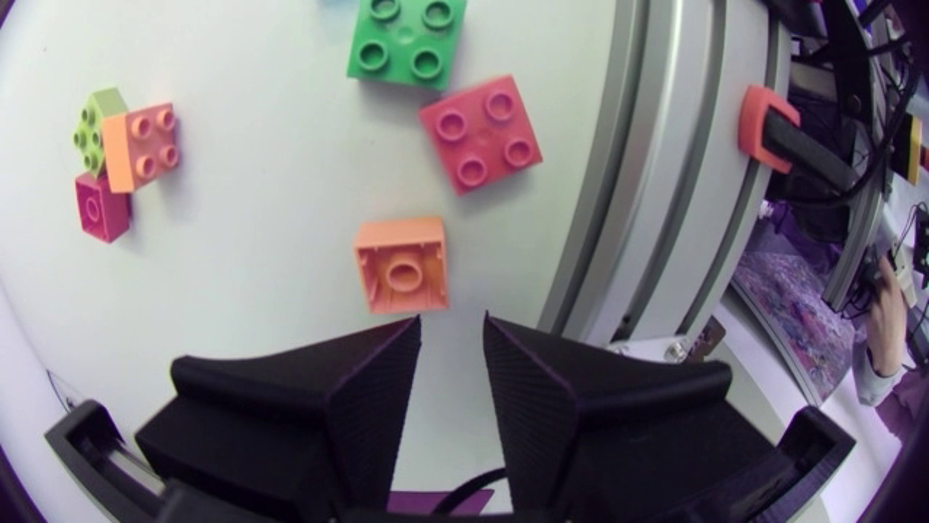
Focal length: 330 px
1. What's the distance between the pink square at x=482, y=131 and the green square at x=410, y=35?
Roughly 3.7cm.
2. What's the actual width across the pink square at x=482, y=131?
About 3.1cm across.
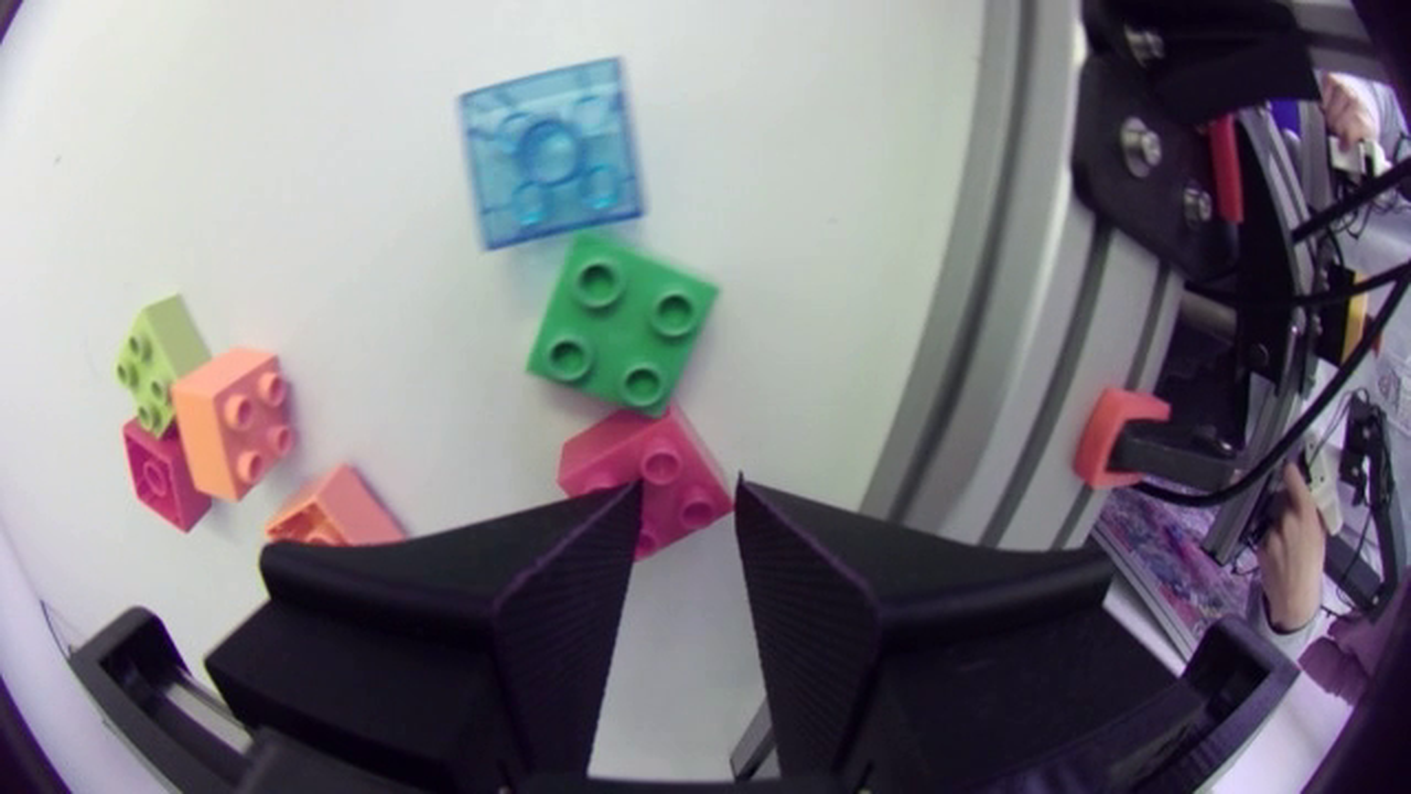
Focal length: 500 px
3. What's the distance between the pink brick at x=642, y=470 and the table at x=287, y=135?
Roughly 12.6cm.
